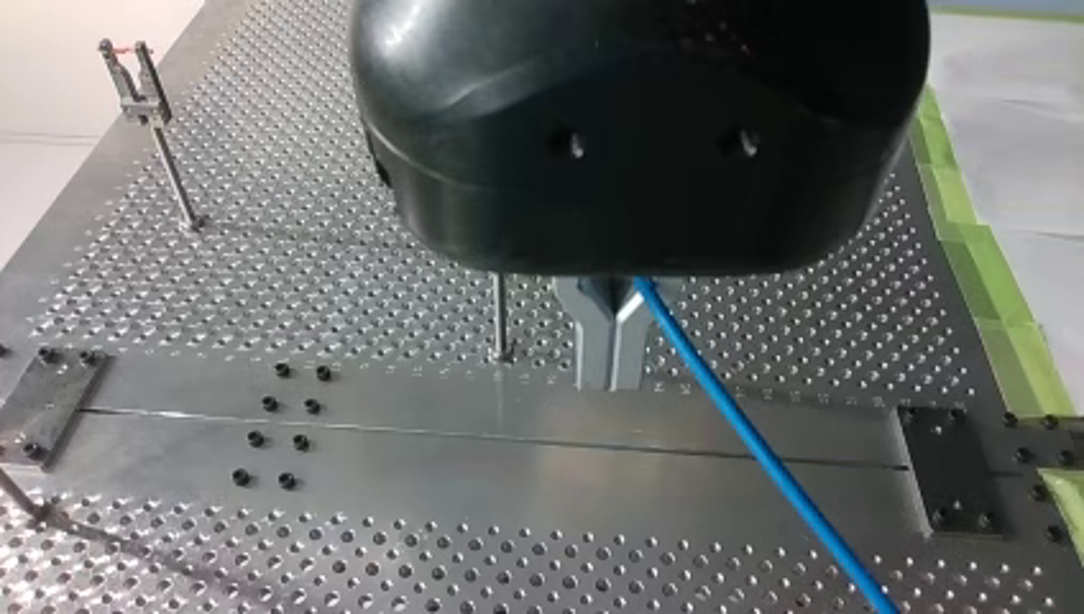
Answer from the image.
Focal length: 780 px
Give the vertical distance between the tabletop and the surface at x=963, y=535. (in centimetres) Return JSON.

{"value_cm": 0.0}

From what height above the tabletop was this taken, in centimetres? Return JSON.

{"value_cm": 45.4}

